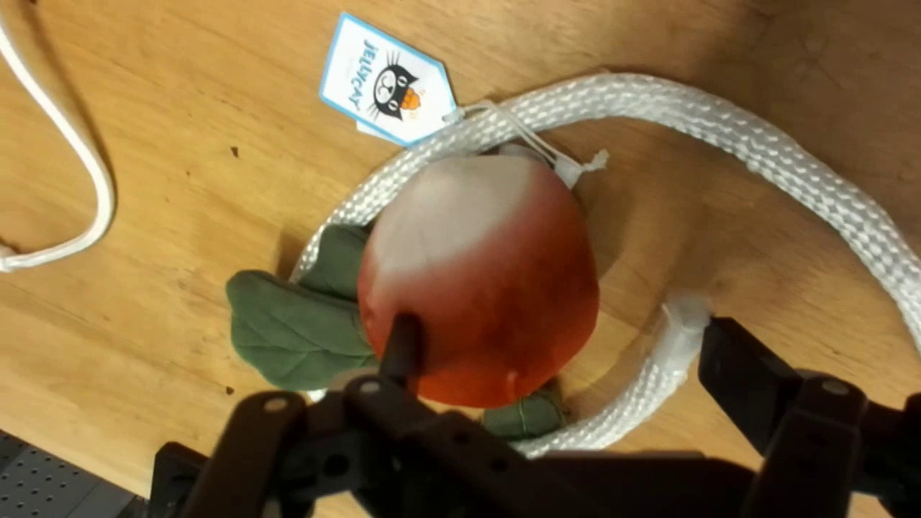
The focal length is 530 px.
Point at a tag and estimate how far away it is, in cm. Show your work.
Position in the image: (385, 85)
Opposite edges: (327, 58), (442, 118)
Apparent size = sqrt((442 - 327)**2 + (118 - 58)**2) = 130 px
Physical size ~ 4.7 cm
Depth = focal length * physical size / apparent size = 530 * 4.7 / 130 = 19.2 cm
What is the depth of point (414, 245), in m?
0.161
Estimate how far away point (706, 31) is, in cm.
16.0
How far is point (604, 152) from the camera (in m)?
0.183
